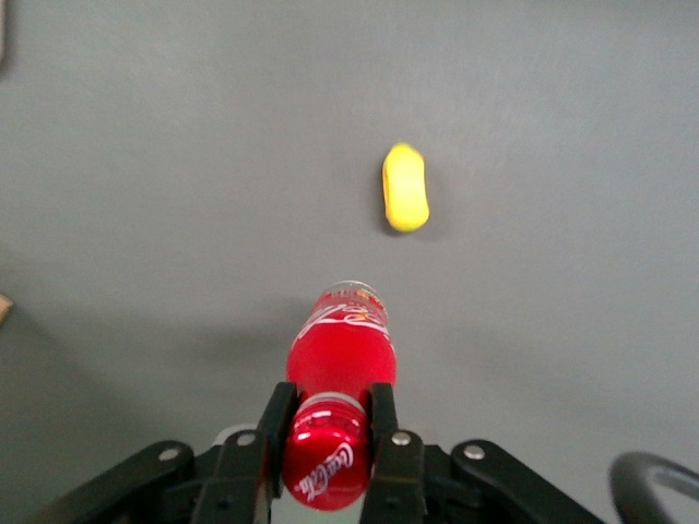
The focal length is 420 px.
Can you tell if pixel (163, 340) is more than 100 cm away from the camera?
No.
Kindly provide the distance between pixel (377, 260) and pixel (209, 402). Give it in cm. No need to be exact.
About 26 cm, straight-line.
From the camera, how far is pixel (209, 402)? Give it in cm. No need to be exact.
Its depth is about 49 cm.
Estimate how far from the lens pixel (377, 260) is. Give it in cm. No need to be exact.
47 cm, roughly.
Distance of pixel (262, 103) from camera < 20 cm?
No.
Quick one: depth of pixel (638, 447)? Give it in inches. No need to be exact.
Looks like 20 in.
